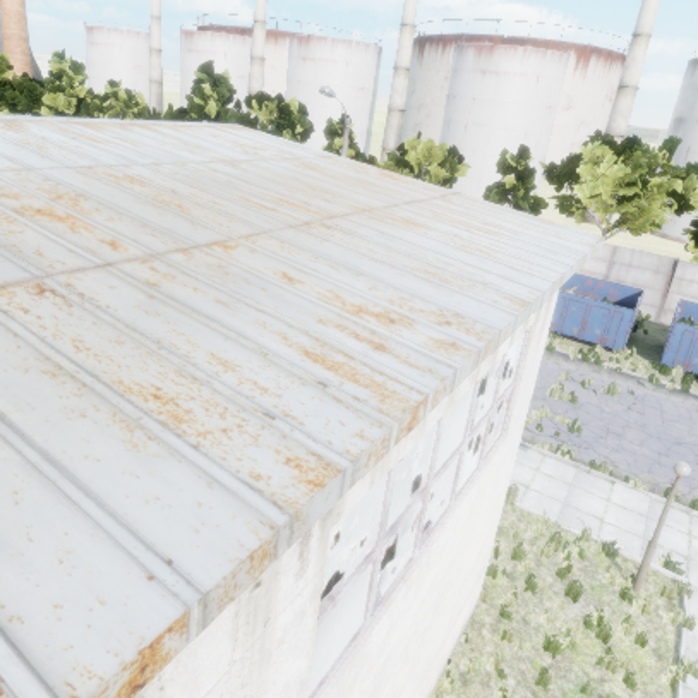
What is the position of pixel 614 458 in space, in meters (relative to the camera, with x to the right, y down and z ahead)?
(8.47, 3.39, 18.30)

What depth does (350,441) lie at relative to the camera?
3.01m

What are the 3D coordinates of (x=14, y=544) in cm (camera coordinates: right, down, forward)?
(-123, 71, 206)

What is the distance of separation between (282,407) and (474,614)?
429 inches

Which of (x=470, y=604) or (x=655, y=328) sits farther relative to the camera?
(x=655, y=328)

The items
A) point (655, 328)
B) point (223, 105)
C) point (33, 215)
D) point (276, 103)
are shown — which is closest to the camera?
point (33, 215)

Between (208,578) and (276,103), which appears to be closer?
(208,578)

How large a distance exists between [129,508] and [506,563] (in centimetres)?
1300

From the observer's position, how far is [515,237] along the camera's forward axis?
26.2 feet

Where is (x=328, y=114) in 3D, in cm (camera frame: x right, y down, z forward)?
(-287, -3215, 7164)

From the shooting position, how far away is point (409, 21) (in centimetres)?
6104

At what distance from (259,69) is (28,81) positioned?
30.1m

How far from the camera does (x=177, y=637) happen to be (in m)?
2.01

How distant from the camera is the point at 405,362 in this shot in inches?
154

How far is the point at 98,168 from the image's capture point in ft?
22.1

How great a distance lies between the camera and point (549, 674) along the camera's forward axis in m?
11.3

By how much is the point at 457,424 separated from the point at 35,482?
9503mm

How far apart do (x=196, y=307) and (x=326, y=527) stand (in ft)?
5.92

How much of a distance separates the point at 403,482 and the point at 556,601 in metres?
4.19

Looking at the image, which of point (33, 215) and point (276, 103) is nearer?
point (33, 215)

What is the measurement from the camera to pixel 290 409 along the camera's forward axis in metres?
3.15

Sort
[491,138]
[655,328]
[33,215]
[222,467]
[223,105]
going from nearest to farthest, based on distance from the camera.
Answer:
[222,467] < [33,215] < [655,328] < [223,105] < [491,138]

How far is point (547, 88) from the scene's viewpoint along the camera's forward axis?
59302 millimetres
